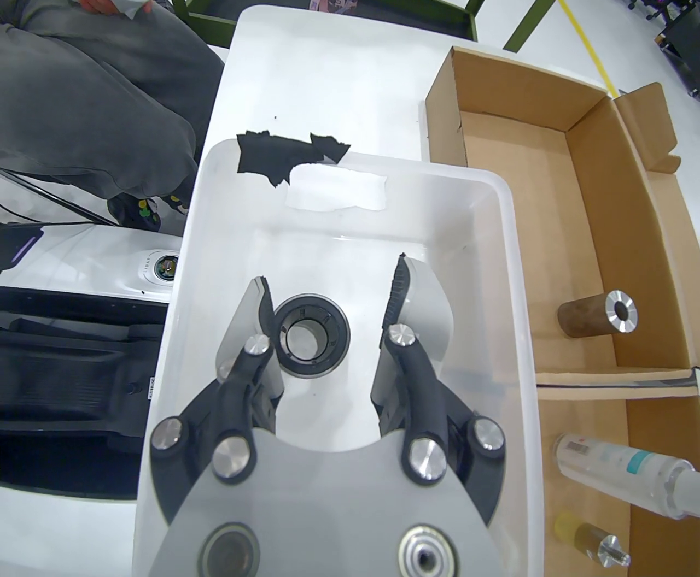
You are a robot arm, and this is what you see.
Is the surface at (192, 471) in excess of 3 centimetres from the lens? yes
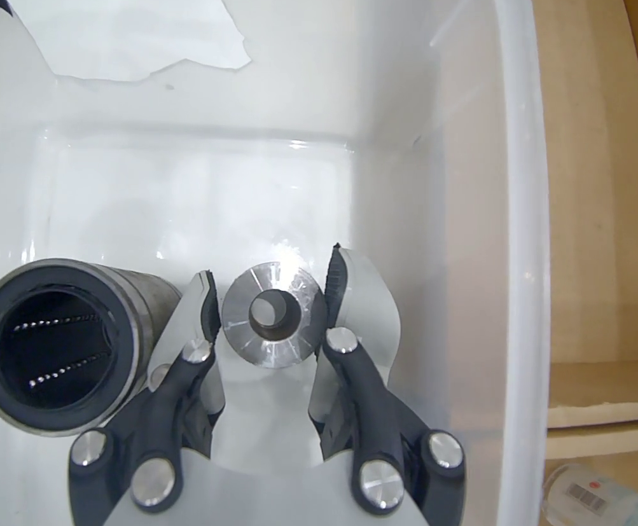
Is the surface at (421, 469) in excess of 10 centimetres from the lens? no
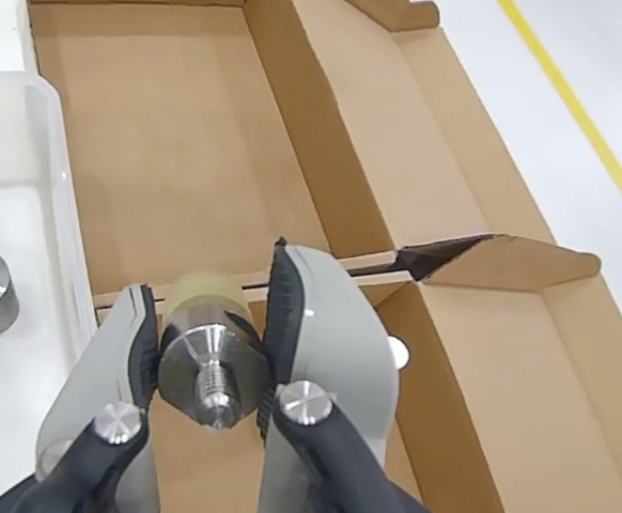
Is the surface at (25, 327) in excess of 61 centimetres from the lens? no
